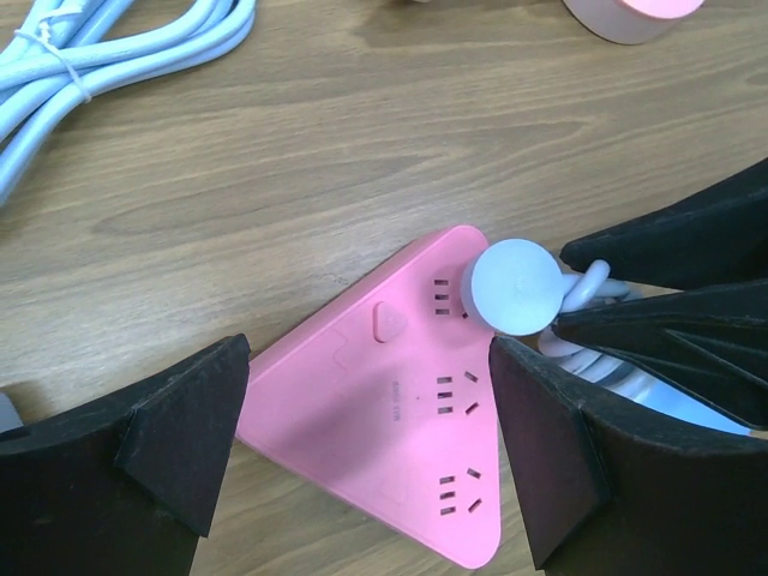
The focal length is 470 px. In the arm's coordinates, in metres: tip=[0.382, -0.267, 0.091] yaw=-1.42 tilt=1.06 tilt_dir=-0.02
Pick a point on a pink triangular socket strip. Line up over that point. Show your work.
Pink triangular socket strip: pixel (372, 401)
Going straight down, the gripper lands at: (348, 349)
Gap right in the picture ≈ 0.010 m
Gap up in the picture ≈ -0.020 m
Picture right, in the arm's axes = (cos(yaw), sin(yaw)) = (cos(-1.42), sin(-1.42)) = (0.150, -0.989)
Picture up, in the arm's axes = (-sin(yaw), cos(yaw)) = (0.989, 0.150)
Move = gap right × picture right + gap up × picture up = 0.010 × (0.150, -0.989) + (-0.020) × (0.989, 0.150) = (-0.018, -0.013) m
New position = tip + move = (0.382, -0.267) + (-0.018, -0.013) = (0.364, -0.280) m
Distance to move = √((-0.018)² + (-0.013)²) = 0.022 m
Lined up before moving (within 0.02 m)? 0.022 ≥ 0.02, so no
